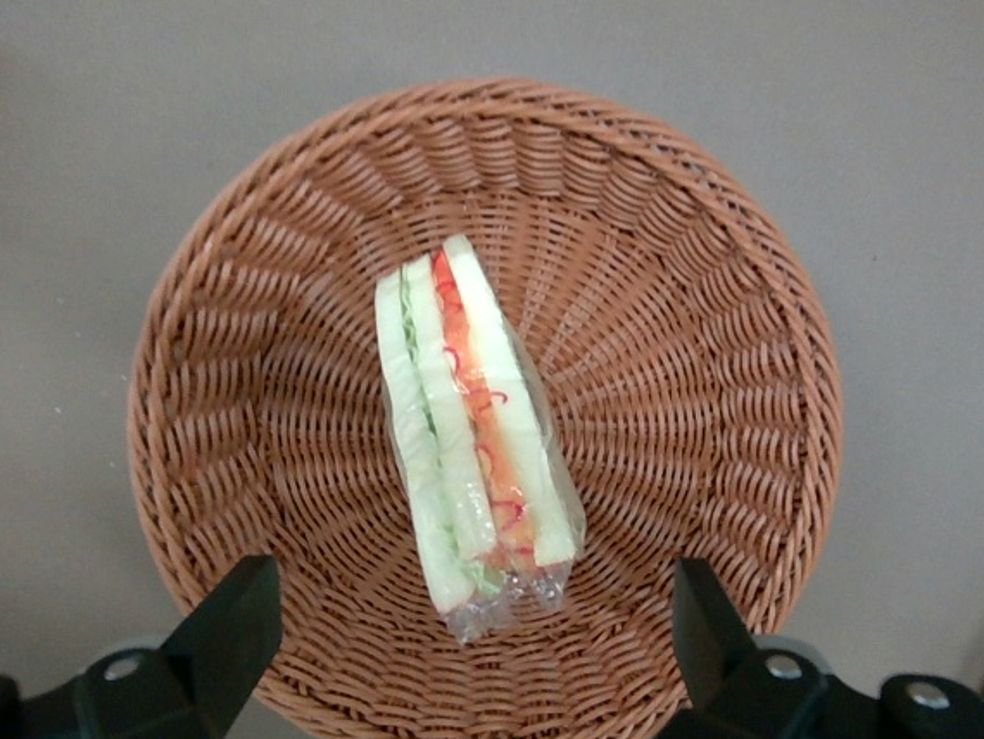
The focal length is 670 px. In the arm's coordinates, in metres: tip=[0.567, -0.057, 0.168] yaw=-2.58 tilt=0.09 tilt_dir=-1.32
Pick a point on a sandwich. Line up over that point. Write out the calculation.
Sandwich: at (473, 439)
Where the gripper would land: (487, 514)
Gap right in the picture ≈ -0.005 m
Gap up in the picture ≈ 0.020 m
Picture right, in the arm's axes = (cos(yaw), sin(yaw)) = (cos(-2.58), sin(-2.58)) = (-0.846, -0.533)
Picture up, in the arm's axes = (-sin(yaw), cos(yaw)) = (0.533, -0.846)
Move = gap right × picture right + gap up × picture up = -0.005 × (-0.846, -0.533) + 0.020 × (0.533, -0.846) = (0.015, -0.014) m
New position = tip + move = (0.567, -0.057) + (0.015, -0.014) = (0.582, -0.071) m
Distance to move = √(0.015² + (-0.014)²) = 0.021 m
Lined up before moving (within 0.02 m)? 0.021 ≥ 0.02, so no
